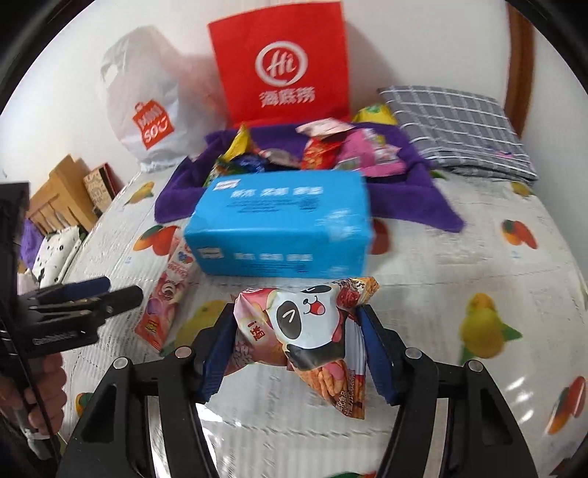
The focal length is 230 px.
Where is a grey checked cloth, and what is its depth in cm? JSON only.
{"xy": [462, 131], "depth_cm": 30.5}
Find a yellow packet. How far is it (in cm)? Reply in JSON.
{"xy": [376, 113], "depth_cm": 34.8}
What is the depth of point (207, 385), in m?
0.064
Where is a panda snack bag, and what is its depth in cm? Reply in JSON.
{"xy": [309, 331], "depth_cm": 9.1}
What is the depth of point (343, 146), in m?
0.248
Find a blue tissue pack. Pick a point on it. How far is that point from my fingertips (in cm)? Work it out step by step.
Where the fingertips would meet: at (300, 313), depth ~ 12.9 cm
Blue tissue pack: at (284, 223), depth ~ 16.4 cm
Forward = object depth - fingertip depth = 16.4 - 12.9 = 3.5 cm
Right of the fingertips ~ -1.1 cm
Down from the fingertips ~ -5.6 cm
Distance = sqrt(forward**2 + right**2 + down**2) = sqrt(3.5**2 + (-1.1)**2 + (-5.6)**2) = 6.7 cm
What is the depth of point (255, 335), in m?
0.096
